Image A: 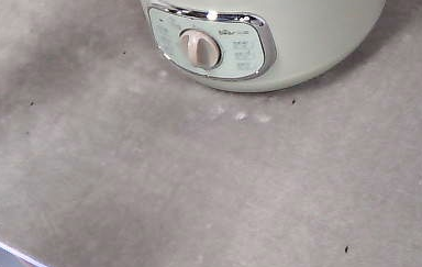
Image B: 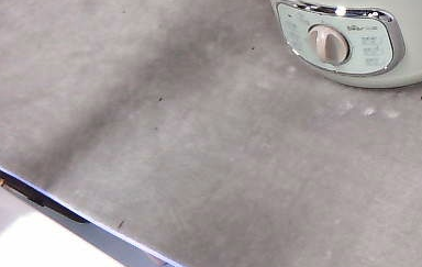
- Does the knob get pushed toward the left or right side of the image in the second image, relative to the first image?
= right
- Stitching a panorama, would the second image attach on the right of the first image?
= no
